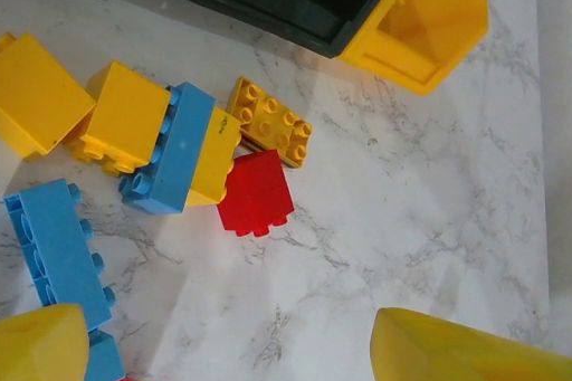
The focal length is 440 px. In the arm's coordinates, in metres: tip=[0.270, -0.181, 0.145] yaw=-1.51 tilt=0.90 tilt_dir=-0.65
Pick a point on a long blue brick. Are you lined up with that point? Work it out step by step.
Long blue brick: at (54, 250)
Spot straight below the gripper: (67, 287)
Gap right in the image ≈ -0.006 m
Gap up in the image ≈ 0.014 m
Image right, in the arm's axes = (cos(yaw), sin(yaw)) = (cos(-1.51), sin(-1.51)) = (0.061, -0.998)
Image up, in the arm's axes = (-sin(yaw), cos(yaw)) = (0.998, 0.061)
Move = gap right × image right + gap up × image up = -0.006 × (0.061, -0.998) + 0.014 × (0.998, 0.061) = (0.014, 0.007) m
New position = tip + move = (0.270, -0.181) + (0.014, 0.007) = (0.284, -0.174) m
Distance to move = √(0.014² + 0.007²) = 0.016 m
Lined up (within 0.02 m)? 0.016 < 0.02, so yes
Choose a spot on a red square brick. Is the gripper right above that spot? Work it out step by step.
Red square brick: at (256, 192)
Spot straight below the gripper: (67, 287)
Gap right in the image ≈ 0.099 m
Gap up in the image ≈ 0.046 m
Image right, in the arm's axes = (cos(yaw), sin(yaw)) = (cos(-1.51), sin(-1.51)) = (0.061, -0.998)
Image up, in the arm's axes = (-sin(yaw), cos(yaw)) = (0.998, 0.061)
Move = gap right × image right + gap up × image up = 0.099 × (0.061, -0.998) + 0.046 × (0.998, 0.061) = (0.052, -0.096) m
New position = tip + move = (0.270, -0.181) + (0.052, -0.096) = (0.322, -0.277) m
Distance to move = √(0.052² + (-0.096)²) = 0.109 m
Lined up (within 0.02 m)? 0.109 ≥ 0.02, so no
